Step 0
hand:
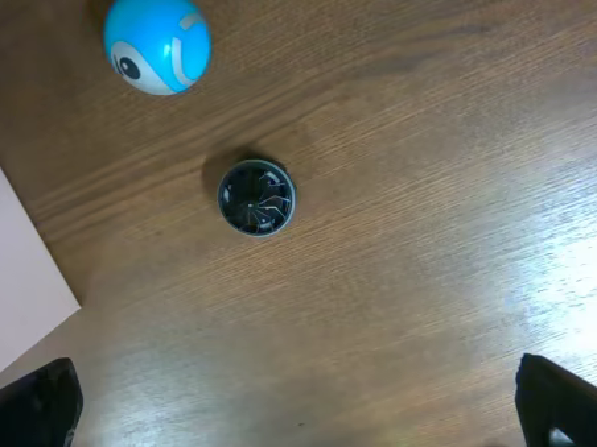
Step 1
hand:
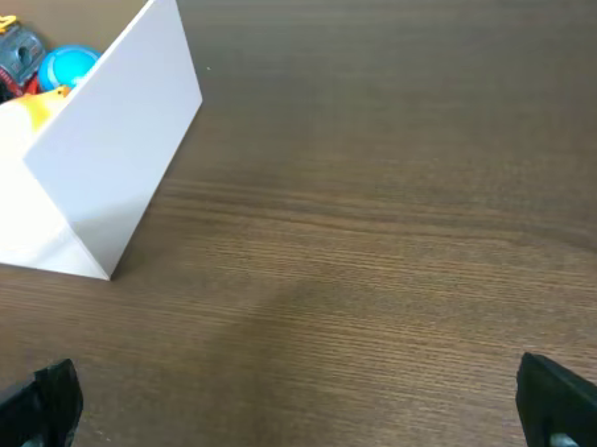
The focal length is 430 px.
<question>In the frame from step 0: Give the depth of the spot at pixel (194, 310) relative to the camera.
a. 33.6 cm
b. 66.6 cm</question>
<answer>a</answer>
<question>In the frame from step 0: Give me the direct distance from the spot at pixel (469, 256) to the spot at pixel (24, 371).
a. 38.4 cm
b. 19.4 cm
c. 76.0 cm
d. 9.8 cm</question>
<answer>a</answer>
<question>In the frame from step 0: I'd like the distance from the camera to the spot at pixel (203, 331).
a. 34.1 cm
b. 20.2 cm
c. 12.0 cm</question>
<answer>a</answer>
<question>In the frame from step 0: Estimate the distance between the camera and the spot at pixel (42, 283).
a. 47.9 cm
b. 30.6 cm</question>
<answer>b</answer>
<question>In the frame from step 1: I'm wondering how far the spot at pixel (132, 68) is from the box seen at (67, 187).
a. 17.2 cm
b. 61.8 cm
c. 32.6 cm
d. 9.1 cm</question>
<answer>d</answer>
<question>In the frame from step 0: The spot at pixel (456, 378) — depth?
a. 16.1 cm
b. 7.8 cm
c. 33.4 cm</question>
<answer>c</answer>
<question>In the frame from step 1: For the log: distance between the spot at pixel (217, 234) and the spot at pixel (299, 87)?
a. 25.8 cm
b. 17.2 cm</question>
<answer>b</answer>
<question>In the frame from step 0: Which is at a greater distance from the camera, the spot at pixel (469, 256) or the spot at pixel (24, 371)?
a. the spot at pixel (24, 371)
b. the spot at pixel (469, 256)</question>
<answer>a</answer>
